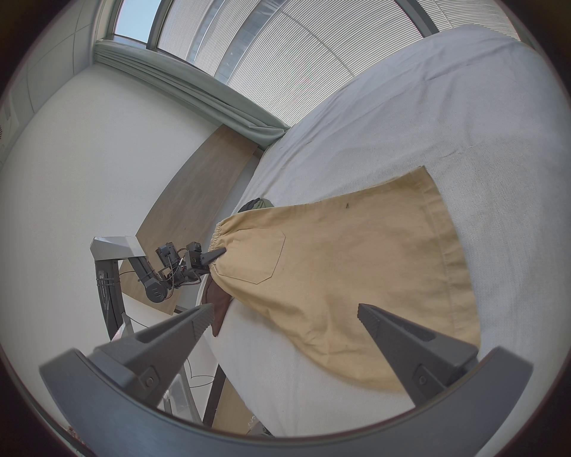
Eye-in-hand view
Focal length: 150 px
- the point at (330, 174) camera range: 355 mm
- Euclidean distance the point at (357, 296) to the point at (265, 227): 242 mm
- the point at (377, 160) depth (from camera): 250 mm
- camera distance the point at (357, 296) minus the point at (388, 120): -95 mm
